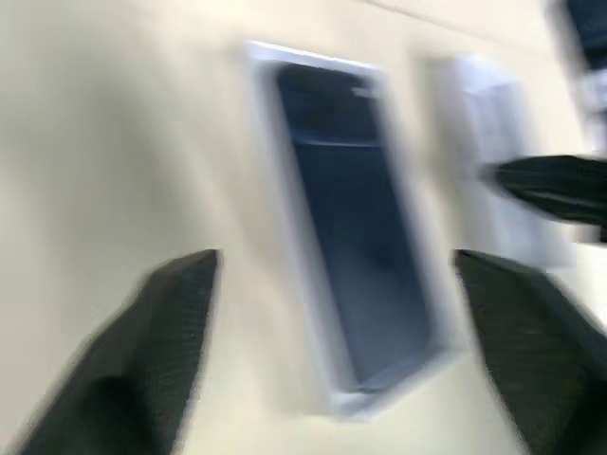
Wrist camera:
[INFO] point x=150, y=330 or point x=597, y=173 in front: Point x=150, y=330
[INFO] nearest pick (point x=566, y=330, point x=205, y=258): Point x=566, y=330
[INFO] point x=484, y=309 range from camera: 8.7 cm
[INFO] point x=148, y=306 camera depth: 6.7 cm
